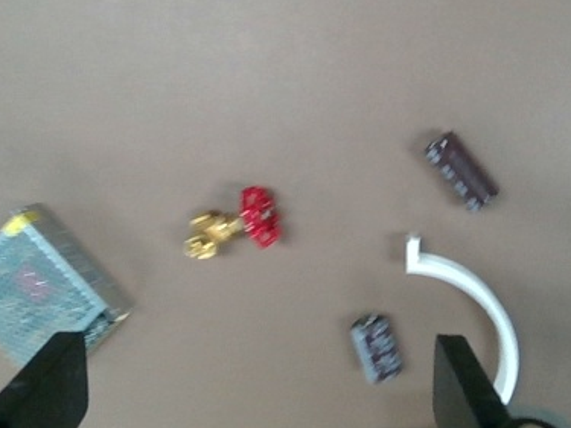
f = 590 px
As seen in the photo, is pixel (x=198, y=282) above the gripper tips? Yes.
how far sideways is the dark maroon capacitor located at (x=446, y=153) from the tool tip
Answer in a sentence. The left/right gap between the gripper fingers and the dark maroon capacitor located at (x=446, y=153) measures 5.0 inches to the right.
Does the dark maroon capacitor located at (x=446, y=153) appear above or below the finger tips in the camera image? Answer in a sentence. The dark maroon capacitor located at (x=446, y=153) appears above the finger tips in the camera image.
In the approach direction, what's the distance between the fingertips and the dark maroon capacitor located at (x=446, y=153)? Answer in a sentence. The along-axis distance from the fingertips to the dark maroon capacitor located at (x=446, y=153) works out to 11.7 inches.
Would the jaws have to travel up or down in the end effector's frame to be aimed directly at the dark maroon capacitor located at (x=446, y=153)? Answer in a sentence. In the tool frame, the vertical direction toward the dark maroon capacitor located at (x=446, y=153) is up.
